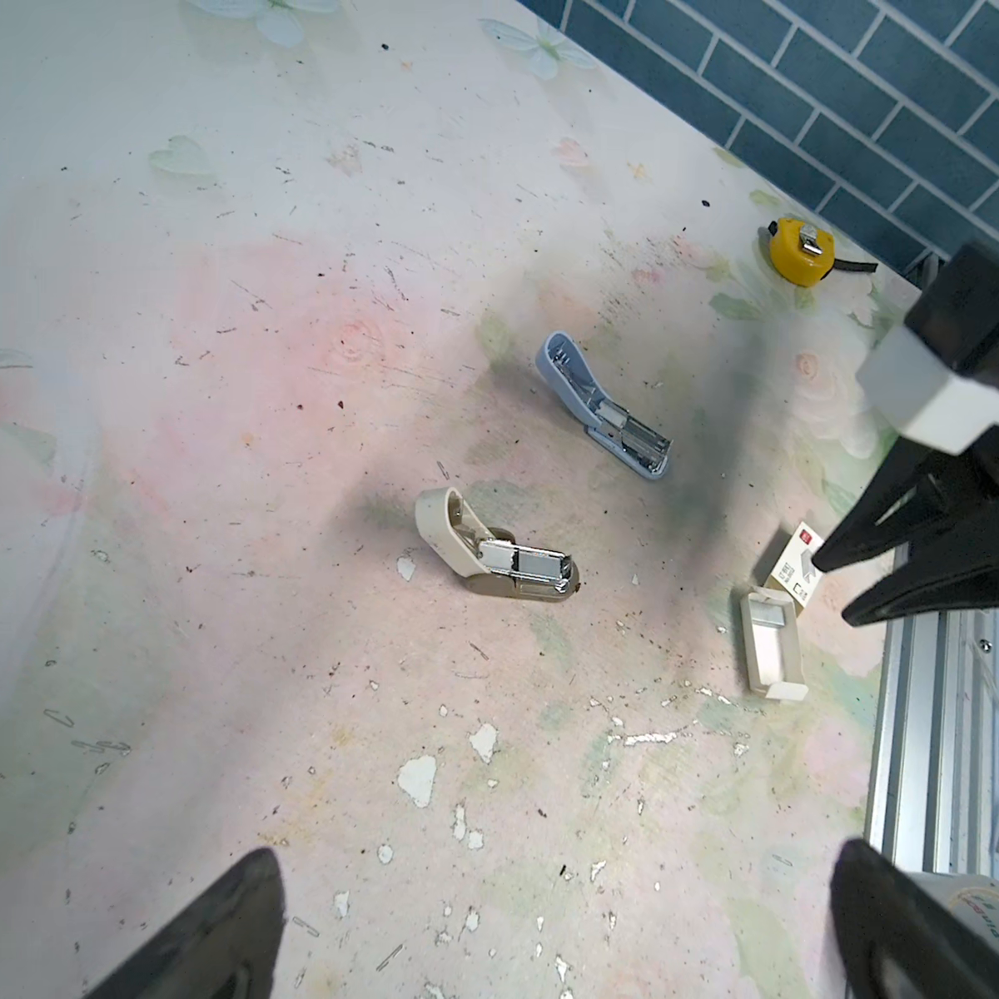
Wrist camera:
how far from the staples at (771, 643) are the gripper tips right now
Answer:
Looks like 29.7 cm.
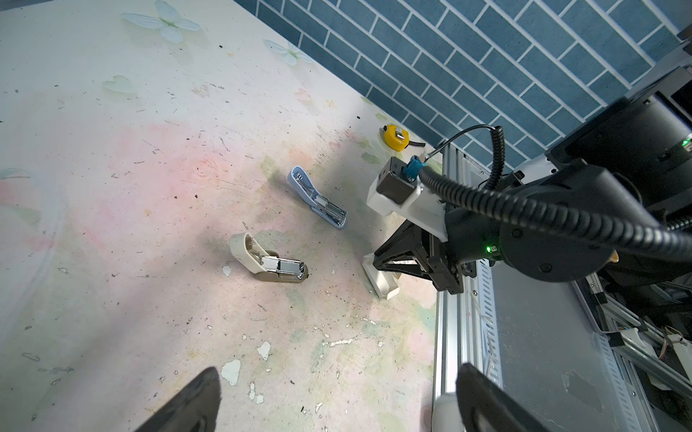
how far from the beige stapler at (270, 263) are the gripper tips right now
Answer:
Looks like 21.0 cm.
